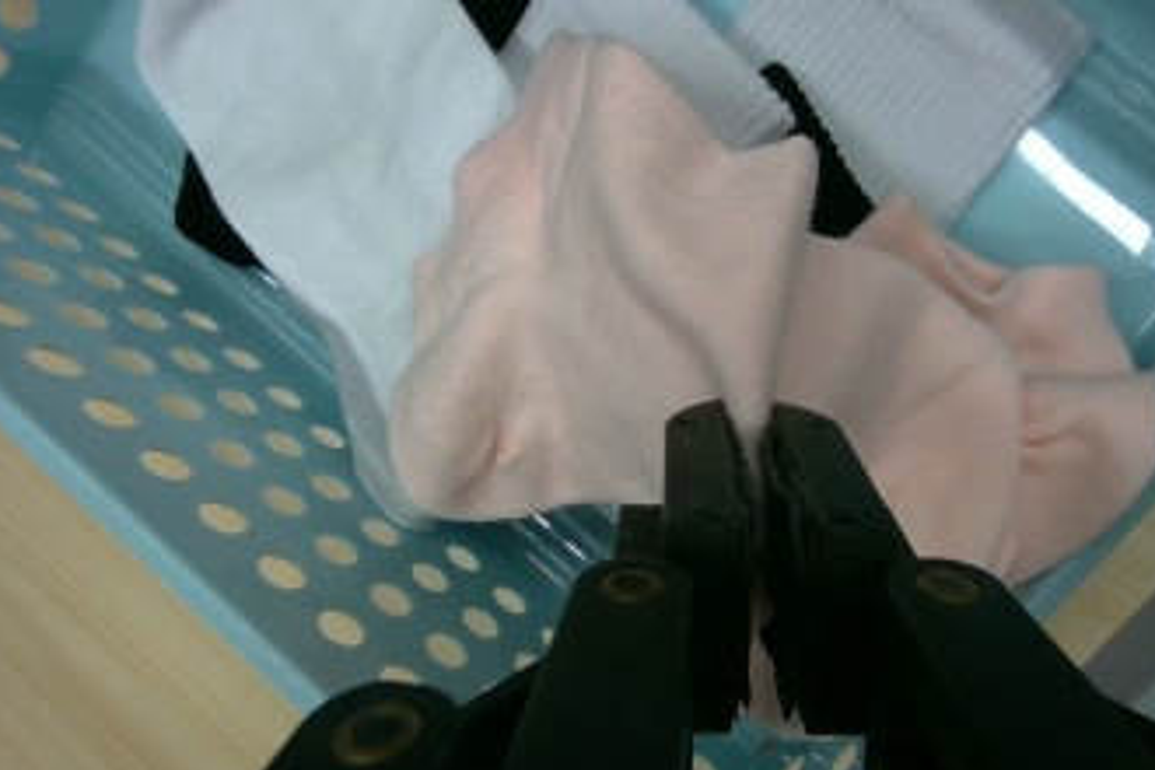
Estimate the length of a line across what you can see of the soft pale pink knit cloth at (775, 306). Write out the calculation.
Physical span ~ 14.9 cm
Edge pixels: (419, 267), (1121, 345)
Apparent span = sqrt((1121 - 419)**2 + (345 - 267)**2) = 706 px
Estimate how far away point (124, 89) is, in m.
0.209
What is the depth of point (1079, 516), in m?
0.118
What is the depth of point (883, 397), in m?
0.127
